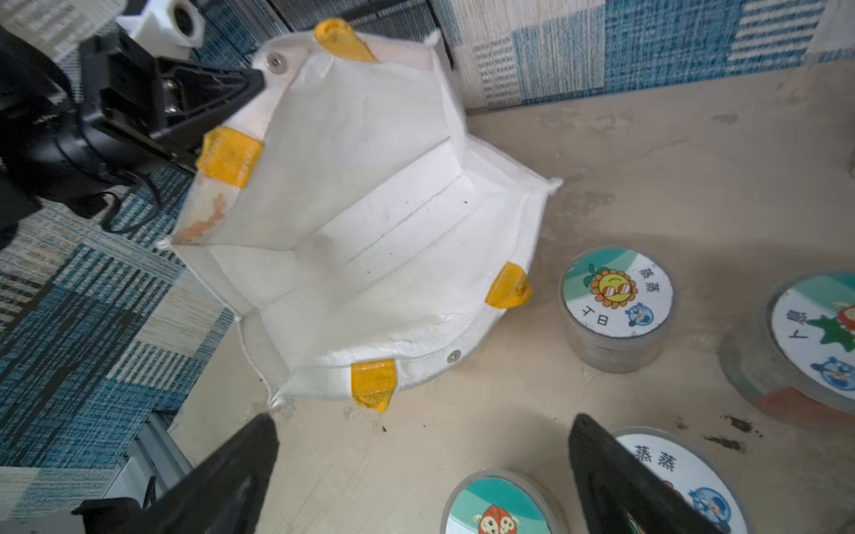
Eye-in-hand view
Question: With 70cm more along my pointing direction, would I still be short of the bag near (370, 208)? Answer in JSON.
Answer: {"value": false}

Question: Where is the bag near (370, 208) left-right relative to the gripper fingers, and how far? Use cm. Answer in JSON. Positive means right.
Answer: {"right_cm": -6.9}

